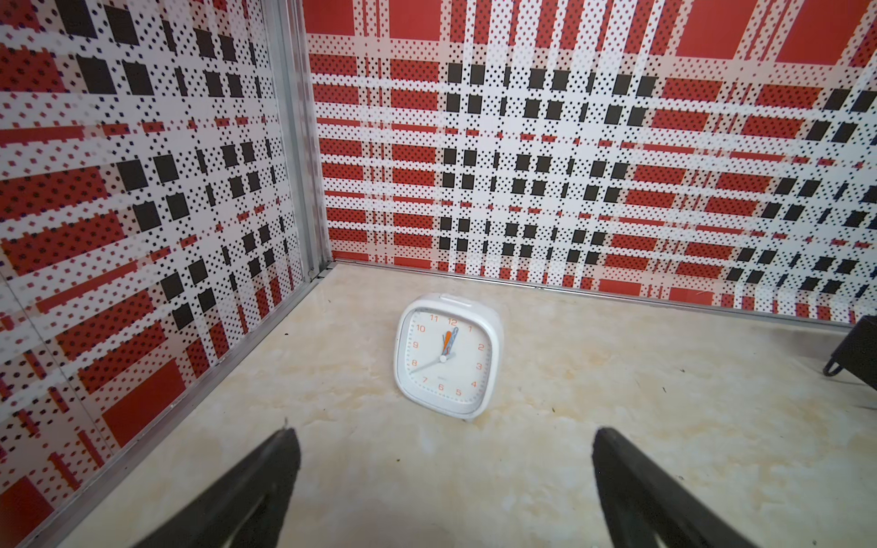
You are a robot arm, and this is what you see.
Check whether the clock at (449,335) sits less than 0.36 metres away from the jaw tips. Yes
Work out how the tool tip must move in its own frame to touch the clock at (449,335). 0.006 metres right / 0.074 metres down / 0.148 metres forward
